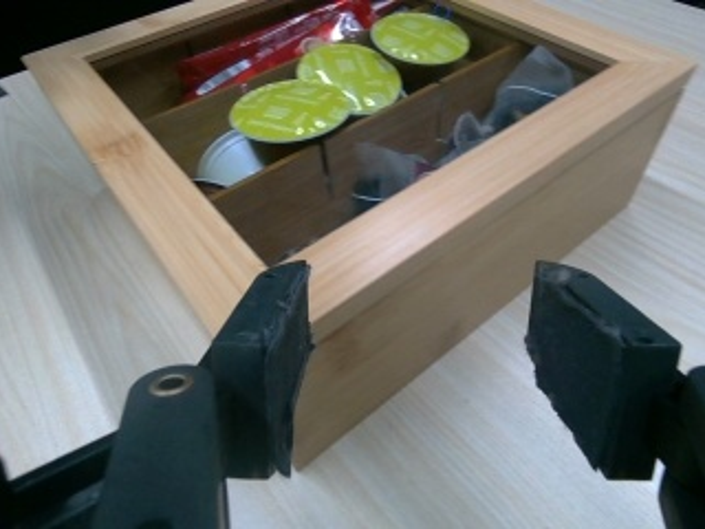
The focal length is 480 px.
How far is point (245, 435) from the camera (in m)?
0.073
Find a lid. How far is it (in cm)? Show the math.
Position in the image: (415, 38)
Opposite edges: (373, 39), (468, 39)
Size in pixels = 468 − 373 = 95 px
Real size ≈ 5.2 cm
Depth = focal length × real size / size in pixels = 480 × 5.2 / 95 = 26.3 cm
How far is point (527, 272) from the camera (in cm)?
22.8
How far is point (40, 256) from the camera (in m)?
0.271
